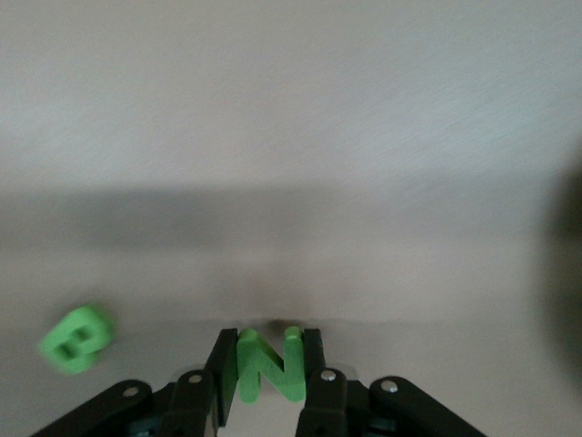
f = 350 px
Along the camera's viewing axis, the spot at (x=463, y=120) is 0.155m out.
Along the camera's viewing axis, the spot at (x=304, y=26) is 0.153m out.
The depth of the spot at (x=421, y=207) is 0.160m.
